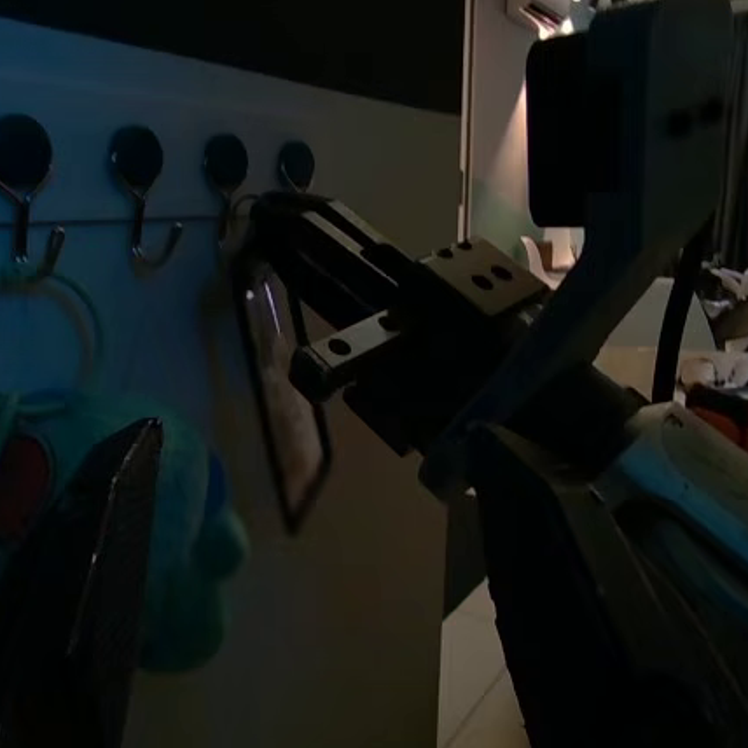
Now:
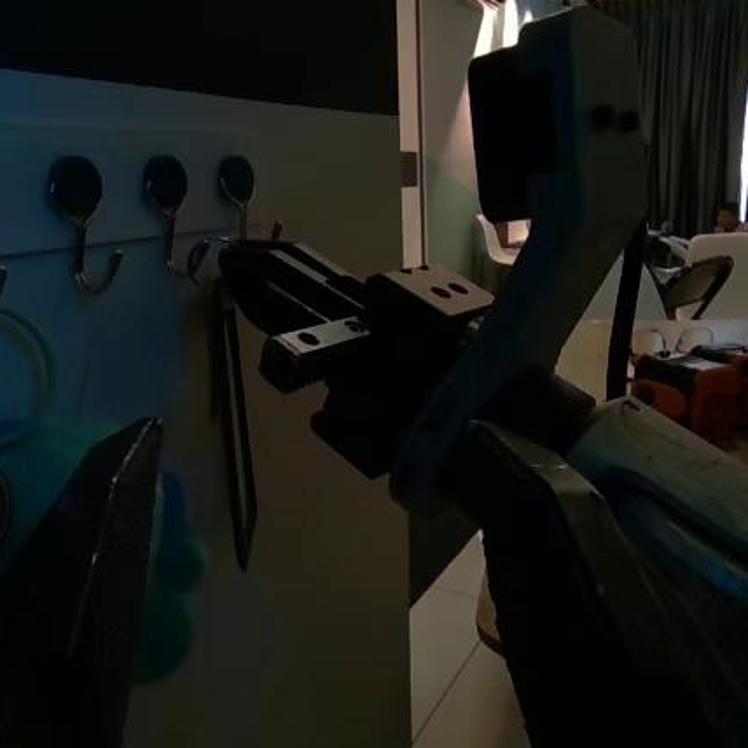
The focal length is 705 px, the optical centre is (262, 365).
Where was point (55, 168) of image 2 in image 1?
[117, 137]
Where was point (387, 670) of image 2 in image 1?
[416, 686]
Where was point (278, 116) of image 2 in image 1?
[341, 106]
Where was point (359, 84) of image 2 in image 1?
[425, 79]
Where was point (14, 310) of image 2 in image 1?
[68, 276]
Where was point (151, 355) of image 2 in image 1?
[201, 337]
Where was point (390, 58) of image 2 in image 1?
[455, 58]
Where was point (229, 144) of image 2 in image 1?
[292, 129]
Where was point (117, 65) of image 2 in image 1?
[185, 40]
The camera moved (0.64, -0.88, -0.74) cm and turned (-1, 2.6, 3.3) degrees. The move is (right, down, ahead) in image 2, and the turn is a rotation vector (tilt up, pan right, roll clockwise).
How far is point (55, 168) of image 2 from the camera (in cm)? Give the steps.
Match in image 1: (117, 137)
Lens distortion: small
With the camera's turn undone = (117, 137) rotated by (1, -2.6, -3.3) degrees = (69, 131)
Shift in y = 131 - 168 = -37 px
Pixels from centre = 131 - 365 = -234 px
Depth = (focal length * move down - pixels from centre * move ahead) / shift = (705 * (-0.88) - (-234) * (-0.74)) / (-37) = (-620.4 - 173.16) / (-37) = -793.56 / (-37) = 21.4 cm
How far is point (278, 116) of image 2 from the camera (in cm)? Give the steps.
Match in image 1: (341, 106)
Lens distortion: small
With the camera's turn undone = (341, 106) rotated by (1, -2.6, -3.3) degrees = (294, 90)
Shift in y = 90 - 116 = -26 px
Pixels from centre = 90 - 365 = -275 px
Depth = (focal length * move down - pixels from centre * move ahead) / shift = (705 * (-0.88) - (-275) * (-0.74)) / (-26) = (-620.4 - 203.5) / (-26) = -823.9 / (-26) = 31.7 cm
